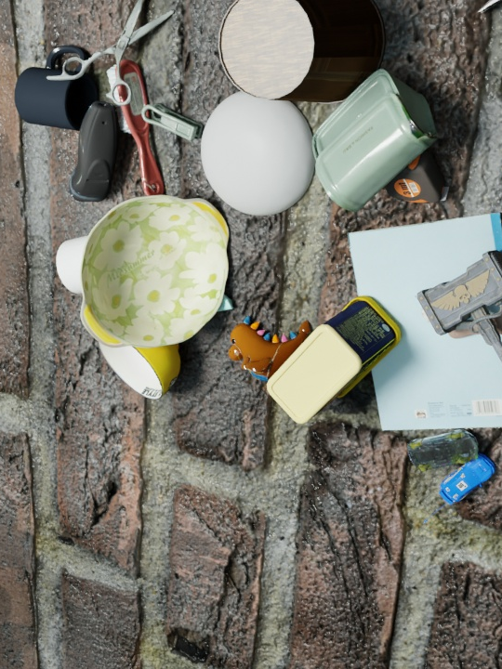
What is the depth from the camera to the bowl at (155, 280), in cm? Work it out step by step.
Edges: (154, 195), (154, 347)
Physical size parallel to the image plane ≈ 18.9 cm
Size in the image = 347 - 195 = 152 px
Focal length ≈ 850 px
Depth = focal length × physical size / size in the image = 850 × 18.9 / 152 = 105.7 cm
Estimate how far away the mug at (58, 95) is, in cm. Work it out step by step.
Edges: (63, 45), (63, 128)
Physical size parallel to the image plane ≈ 10.5 cm
Size in the image = 128 - 45 = 83 px
Depth = focal length × physical size / size in the image = 850 × 10.5 / 83 = 107.5 cm
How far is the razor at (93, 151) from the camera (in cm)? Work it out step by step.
Edges: (105, 102), (87, 201)
Physical size parallel to the image plane ≈ 12.8 cm
Size in the image = √((105 - 87)² + (201 - 102)²) = 101 px
Depth = focal length × physical size / size in the image = 850 × 12.8 / 101 = 107.7 cm
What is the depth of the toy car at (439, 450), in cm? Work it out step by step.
Edges: (409, 458), (478, 442)
Physical size parallel to the image plane ≈ 8.5 cm
Size in the image = √((478 - 409)² + (458 - 442)²) = 71 px
Depth = focal length × physical size / size in the image = 850 × 8.5 / 71 = 101.8 cm
